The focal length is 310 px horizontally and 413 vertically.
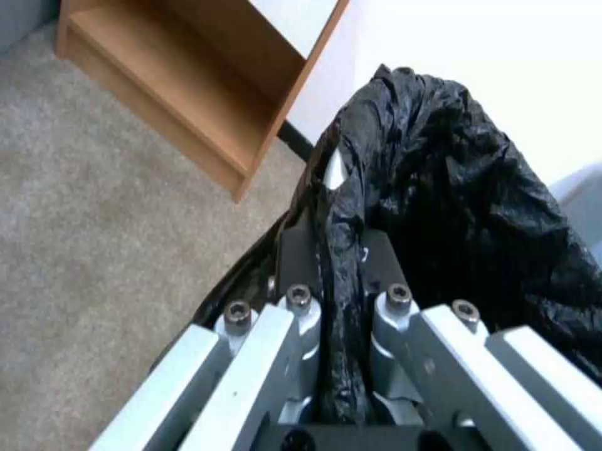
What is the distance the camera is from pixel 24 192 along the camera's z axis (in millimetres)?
411

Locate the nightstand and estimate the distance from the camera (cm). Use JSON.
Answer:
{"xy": [206, 81], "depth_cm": 70.7}

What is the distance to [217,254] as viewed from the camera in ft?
1.864

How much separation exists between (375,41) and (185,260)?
641 mm

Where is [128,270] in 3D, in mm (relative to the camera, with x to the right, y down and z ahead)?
(-255, 51, 447)

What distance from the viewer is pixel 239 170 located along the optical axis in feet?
2.092

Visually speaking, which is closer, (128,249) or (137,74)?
(128,249)

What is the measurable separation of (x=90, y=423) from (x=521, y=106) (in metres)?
1.070

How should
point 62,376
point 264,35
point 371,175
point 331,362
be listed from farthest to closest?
1. point 264,35
2. point 62,376
3. point 371,175
4. point 331,362

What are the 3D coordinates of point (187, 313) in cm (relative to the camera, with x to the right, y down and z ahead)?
(-17.7, 10.4, 47.2)

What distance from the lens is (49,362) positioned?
0.339 metres

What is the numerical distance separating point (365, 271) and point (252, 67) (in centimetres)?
81.6

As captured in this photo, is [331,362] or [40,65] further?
[40,65]

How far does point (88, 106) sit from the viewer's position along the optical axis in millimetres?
550

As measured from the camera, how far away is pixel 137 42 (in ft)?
2.038

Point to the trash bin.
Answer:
(464, 188)

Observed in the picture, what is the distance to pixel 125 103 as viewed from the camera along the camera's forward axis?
60.4 centimetres

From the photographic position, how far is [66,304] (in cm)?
37.6

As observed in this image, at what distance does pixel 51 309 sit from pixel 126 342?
8.8 cm
